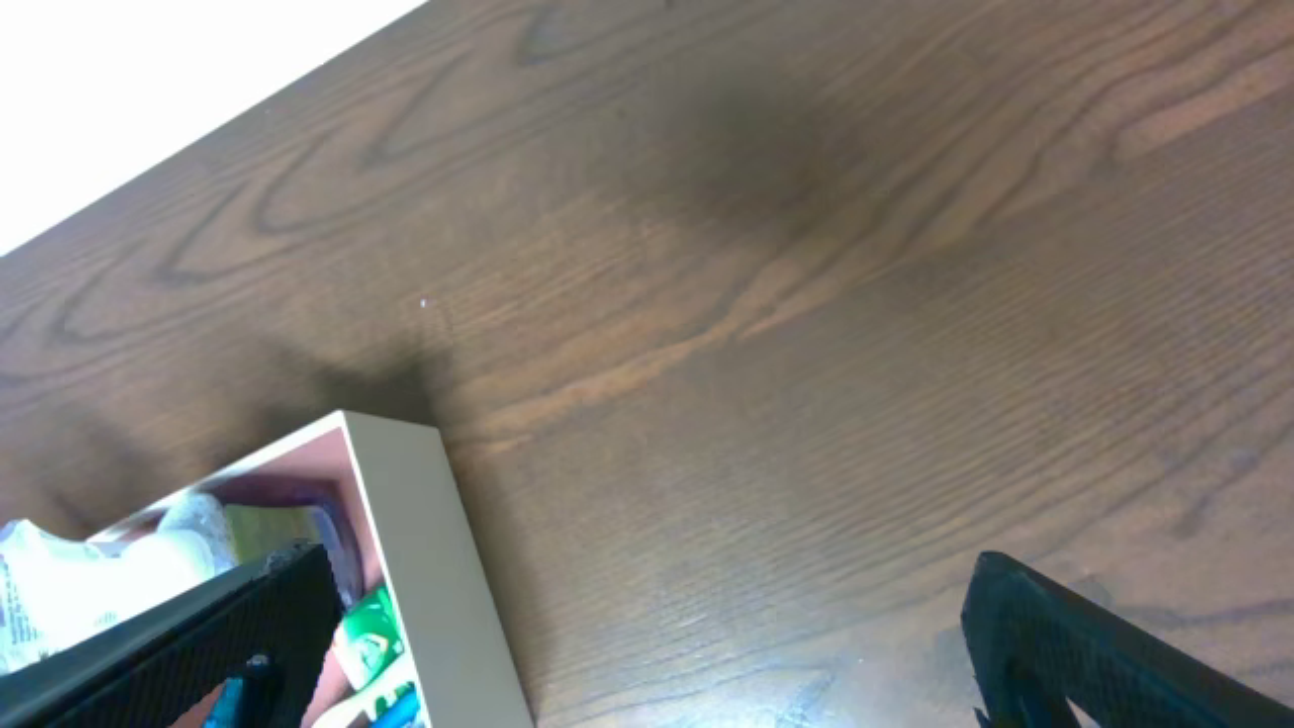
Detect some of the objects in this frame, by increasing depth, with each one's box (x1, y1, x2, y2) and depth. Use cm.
white plastic bag: [0, 520, 216, 675], 27.0 cm
white box: [93, 411, 534, 728], 34.6 cm
green plastic object: [334, 584, 406, 692], 36.9 cm

